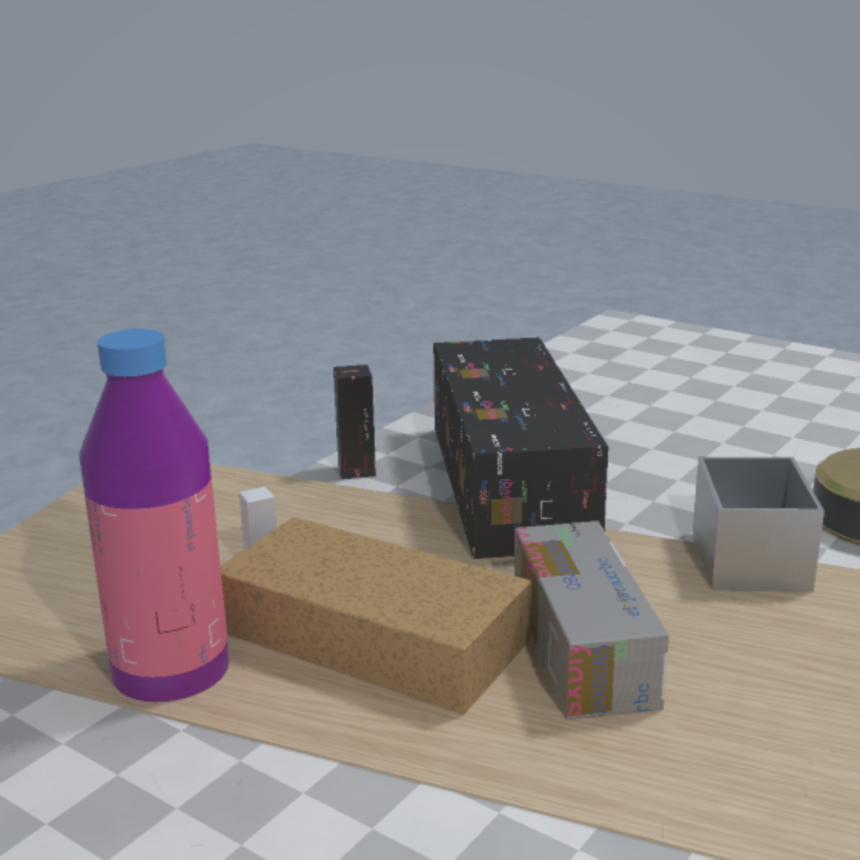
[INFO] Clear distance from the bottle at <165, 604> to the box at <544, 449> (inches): 6.4in
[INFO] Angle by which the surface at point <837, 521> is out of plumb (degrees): 0°
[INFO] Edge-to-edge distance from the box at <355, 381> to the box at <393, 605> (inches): 5.2in
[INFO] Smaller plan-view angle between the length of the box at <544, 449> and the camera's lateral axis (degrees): 84°
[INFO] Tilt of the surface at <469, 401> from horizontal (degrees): 0°
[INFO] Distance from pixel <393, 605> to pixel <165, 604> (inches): 4.4in
